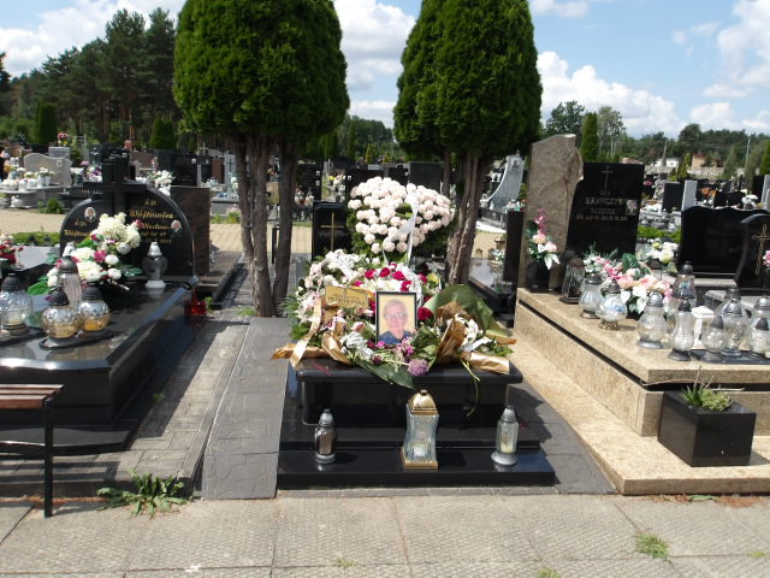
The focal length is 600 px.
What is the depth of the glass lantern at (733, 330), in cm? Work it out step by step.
Edges: (732, 297), (737, 356)
Actual size ≈ 32.8 cm
Size in the image = √((737 − 732)² + (356 − 297)²) = 59 px
Distance = focal length × actual size ÷ size in the image = 600 × 32.8 ÷ 59 = 333.6 cm
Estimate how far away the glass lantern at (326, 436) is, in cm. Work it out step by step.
Edges: (324, 409), (324, 464)
Actual size ≈ 25.4 cm
Size in the image = 464 − 409 = 55 px
Distance = focal length × actual size ÷ size in the image = 600 × 25.4 ÷ 55 = 277.1 cm
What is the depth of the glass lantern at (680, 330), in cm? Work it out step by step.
Edges: (686, 299), (680, 360)
Actual size ≈ 34.2 cm
Size in the image = √((686 − 680)² + (360 − 299)²) = 61 px
Distance = focal length × actual size ÷ size in the image = 600 × 34.2 ÷ 61 = 336.4 cm
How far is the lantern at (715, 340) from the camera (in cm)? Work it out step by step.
Edges: (714, 314), (714, 361)
Actual size ≈ 26.5 cm
Size in the image = 361 − 314 = 47 px
Distance = focal length × actual size ÷ size in the image = 600 × 26.5 ÷ 47 = 338.3 cm
